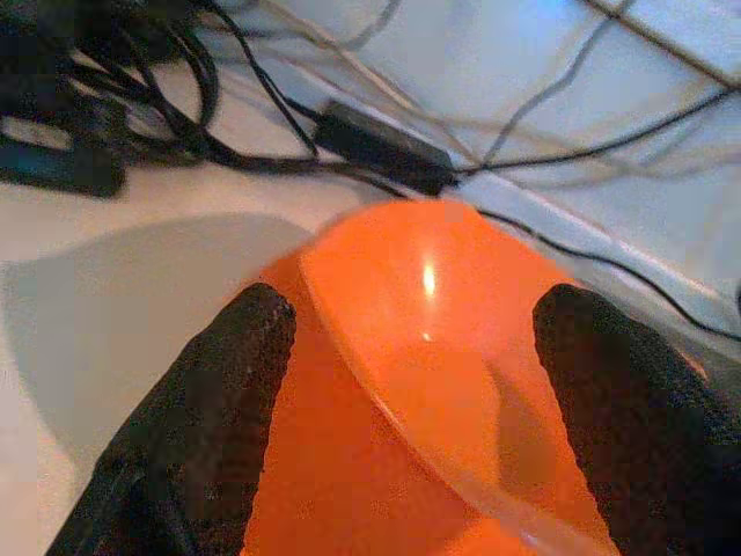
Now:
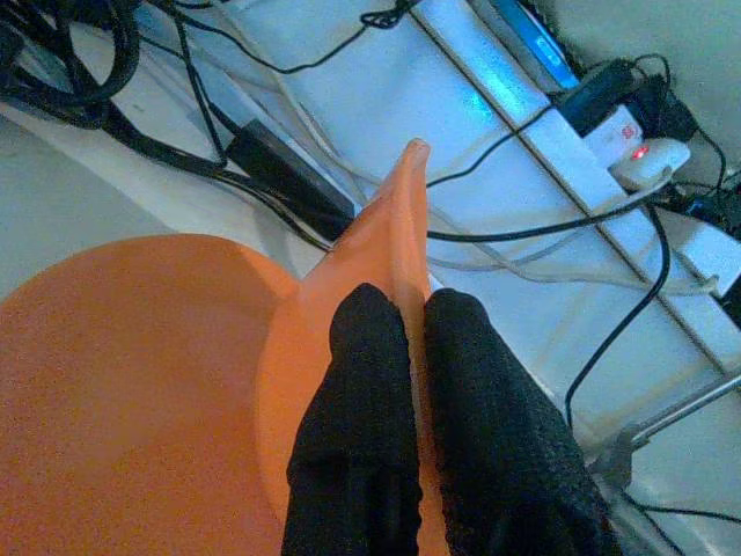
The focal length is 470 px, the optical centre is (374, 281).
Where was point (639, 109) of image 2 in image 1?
out of view
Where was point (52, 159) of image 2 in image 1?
[181, 206]
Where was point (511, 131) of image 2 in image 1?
[607, 16]
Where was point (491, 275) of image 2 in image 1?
[618, 183]
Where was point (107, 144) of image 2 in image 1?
[216, 174]
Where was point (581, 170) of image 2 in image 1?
[709, 32]
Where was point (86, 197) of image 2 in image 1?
[218, 232]
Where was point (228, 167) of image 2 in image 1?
[322, 156]
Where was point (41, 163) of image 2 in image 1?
[174, 214]
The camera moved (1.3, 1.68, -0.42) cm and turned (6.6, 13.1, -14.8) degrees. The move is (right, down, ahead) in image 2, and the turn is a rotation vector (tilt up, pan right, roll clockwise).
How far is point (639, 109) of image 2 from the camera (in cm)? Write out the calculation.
Match in image 1: out of view, so can't triangulate
Depth by eye ≈ 50.2 cm
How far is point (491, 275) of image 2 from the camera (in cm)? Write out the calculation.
Match in image 1: (618, 183)
Lens distortion: small
Corrected for the turn = (618, 183) rotated by (-6.6, -13.1, 14.8) degrees = (502, 290)
Shift in y = 290 - 275 = 15 px
Pixels from centre = 290 - 281 = 9 px
Depth = (focal length * move down - pixels from centre * move ahead) / shift = (470 * 1.68 - 9 * (-0.42)) / 15 = (789.6 - (-3.78)) / 15 = 793.38 / 15 = 52.9 cm
